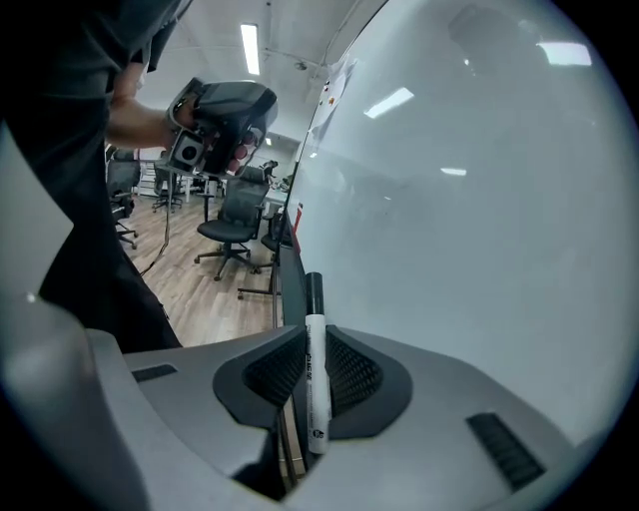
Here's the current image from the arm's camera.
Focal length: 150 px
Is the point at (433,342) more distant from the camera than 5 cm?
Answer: Yes.
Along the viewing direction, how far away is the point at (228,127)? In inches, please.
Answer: It's 4.8 in away.
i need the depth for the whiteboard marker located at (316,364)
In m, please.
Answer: It's roughly 0.097 m from the lens.
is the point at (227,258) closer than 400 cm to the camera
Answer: Yes.
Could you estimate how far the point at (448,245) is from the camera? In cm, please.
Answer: It's about 8.3 cm away.
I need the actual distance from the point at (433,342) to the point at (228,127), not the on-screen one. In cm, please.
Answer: I get 27.1 cm.
